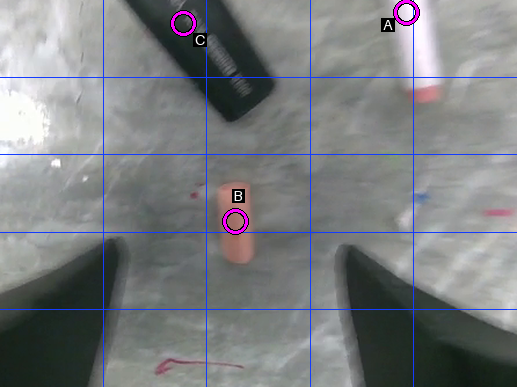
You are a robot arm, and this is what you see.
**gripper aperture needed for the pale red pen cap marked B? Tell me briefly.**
Close to 1.3cm.

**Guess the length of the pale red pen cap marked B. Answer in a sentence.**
My estimate is 3.3cm.

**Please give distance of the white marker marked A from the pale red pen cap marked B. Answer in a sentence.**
My estimate is 9.9cm.

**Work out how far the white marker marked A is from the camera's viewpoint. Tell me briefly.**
Roughly 16.2cm from the viewpoint.

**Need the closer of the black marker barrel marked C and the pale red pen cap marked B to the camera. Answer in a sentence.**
It looks like the black marker barrel is nearer.

